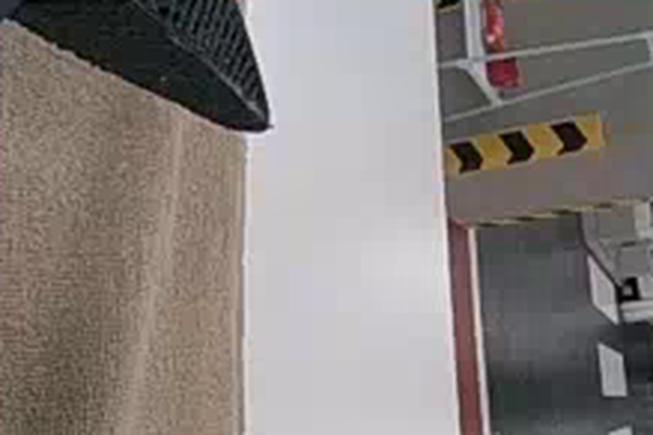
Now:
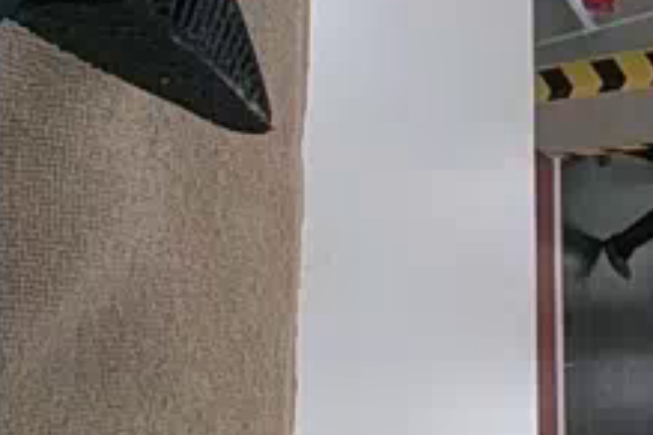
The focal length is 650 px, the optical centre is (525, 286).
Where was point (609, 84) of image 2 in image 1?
[518, 156]
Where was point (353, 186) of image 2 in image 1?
[260, 243]
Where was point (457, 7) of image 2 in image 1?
[362, 75]
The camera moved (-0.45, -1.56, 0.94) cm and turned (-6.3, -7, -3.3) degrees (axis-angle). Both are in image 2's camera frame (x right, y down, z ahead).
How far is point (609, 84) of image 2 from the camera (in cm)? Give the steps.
Match in image 1: (518, 156)
Lens distortion: small
Without the rotation = (518, 156) rotated by (6.3, 7, 3.3) degrees = (609, 81)
Shift in y = 81 - 84 = -3 px, too small to triangulate
Depth by eye ≈ 221.5 cm
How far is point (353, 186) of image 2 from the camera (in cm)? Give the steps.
Match in image 1: (260, 243)
Lens distortion: small
Without the rotation = (260, 243) rotated by (6.3, 7, 3.3) degrees = (350, 161)
Shift in y = 161 - 186 = -25 px
Pixels from centre = 161 - 286 = -125 px
Depth = (focal length * move down - pixels from centre * move ahead) / shift = (650 * (-1.56) - (-125) * 0.94) / (-25) = (-1014 - (-117.5)) / (-25) = -896.5 / (-25) = 35.9 cm
